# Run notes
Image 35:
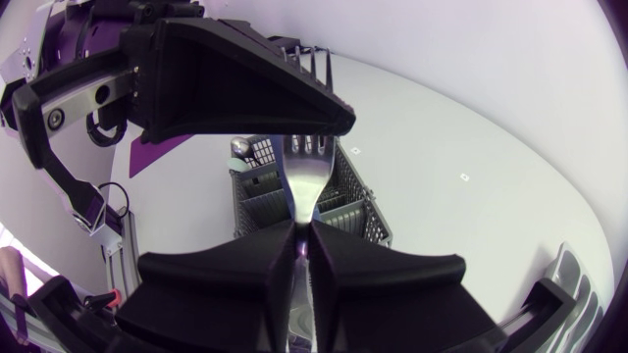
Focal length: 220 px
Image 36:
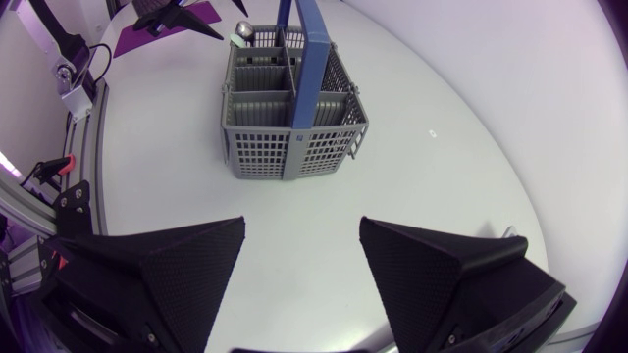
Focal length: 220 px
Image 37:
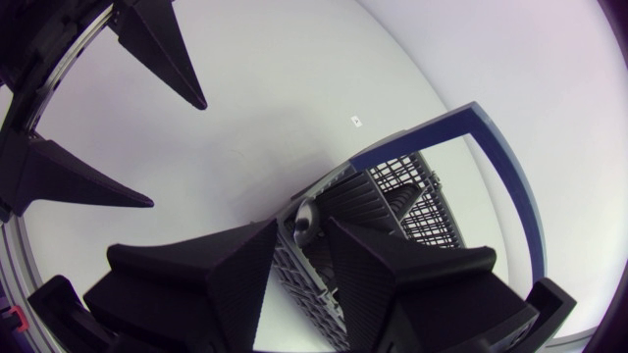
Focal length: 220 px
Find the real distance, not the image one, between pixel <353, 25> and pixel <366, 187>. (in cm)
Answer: 48.9
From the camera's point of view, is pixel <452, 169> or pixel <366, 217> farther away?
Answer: pixel <452, 169>
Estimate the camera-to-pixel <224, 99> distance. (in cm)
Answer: 25.7
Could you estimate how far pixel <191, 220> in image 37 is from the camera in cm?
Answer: 19.7
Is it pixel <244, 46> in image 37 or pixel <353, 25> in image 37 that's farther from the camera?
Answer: pixel <353, 25> in image 37
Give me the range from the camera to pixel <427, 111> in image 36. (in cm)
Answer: 45.5
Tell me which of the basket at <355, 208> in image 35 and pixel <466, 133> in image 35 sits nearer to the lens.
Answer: basket at <355, 208> in image 35
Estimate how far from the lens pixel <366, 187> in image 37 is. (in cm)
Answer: 15.8
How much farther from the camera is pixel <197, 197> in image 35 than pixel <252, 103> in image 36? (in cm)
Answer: 18.2
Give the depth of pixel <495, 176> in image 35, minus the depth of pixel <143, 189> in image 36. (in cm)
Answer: 7.5
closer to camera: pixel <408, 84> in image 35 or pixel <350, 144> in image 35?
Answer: pixel <350, 144> in image 35
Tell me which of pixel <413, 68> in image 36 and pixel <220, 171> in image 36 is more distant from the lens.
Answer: pixel <413, 68> in image 36
